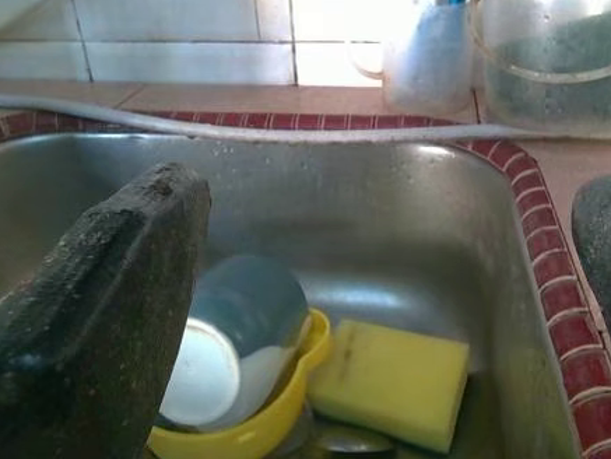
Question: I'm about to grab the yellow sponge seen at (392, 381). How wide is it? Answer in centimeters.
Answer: 8.7 centimeters.

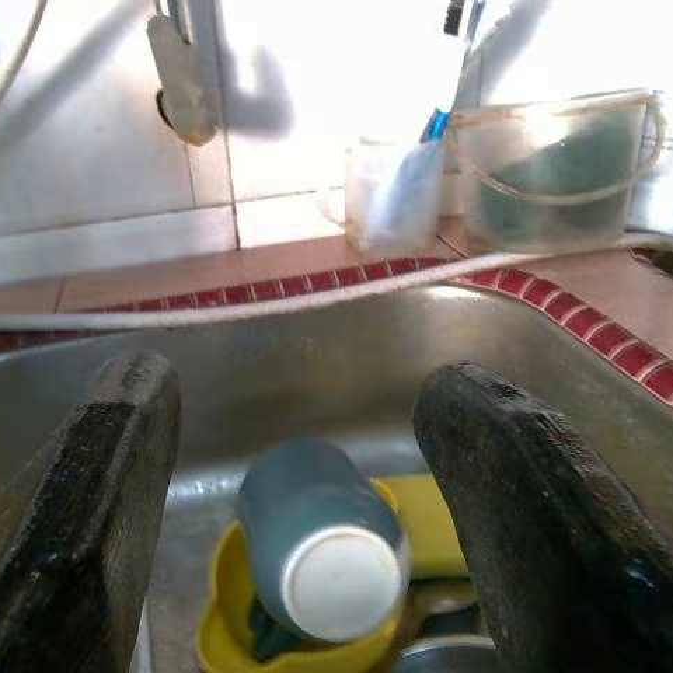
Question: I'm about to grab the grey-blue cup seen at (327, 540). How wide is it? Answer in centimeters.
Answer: 7.3 centimeters.

